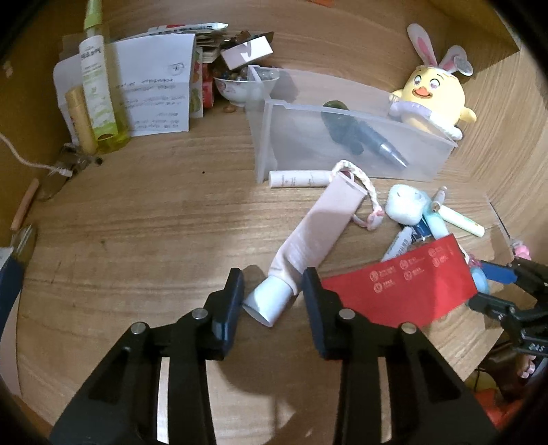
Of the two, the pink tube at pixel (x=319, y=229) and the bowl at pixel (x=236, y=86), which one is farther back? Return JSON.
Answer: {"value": "bowl"}
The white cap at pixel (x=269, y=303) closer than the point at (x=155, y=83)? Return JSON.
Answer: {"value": true}
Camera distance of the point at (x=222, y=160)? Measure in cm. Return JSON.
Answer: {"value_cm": 21}
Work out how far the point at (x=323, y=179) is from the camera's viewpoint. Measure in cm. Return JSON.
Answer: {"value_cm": 19}
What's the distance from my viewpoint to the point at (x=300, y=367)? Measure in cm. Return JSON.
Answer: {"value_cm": 10}
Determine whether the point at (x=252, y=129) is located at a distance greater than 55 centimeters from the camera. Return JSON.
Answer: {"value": false}
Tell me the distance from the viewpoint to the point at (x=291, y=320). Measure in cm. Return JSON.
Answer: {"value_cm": 12}
